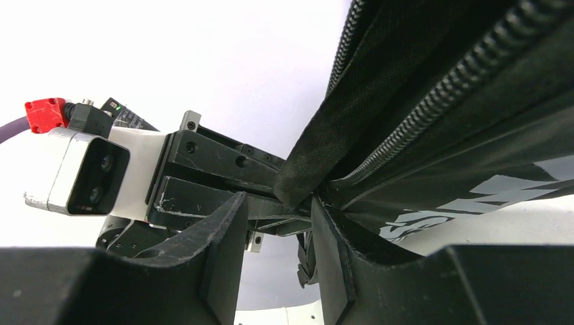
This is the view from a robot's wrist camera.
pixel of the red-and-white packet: not visible
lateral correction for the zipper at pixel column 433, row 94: right
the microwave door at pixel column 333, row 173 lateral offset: no microwave door in this image
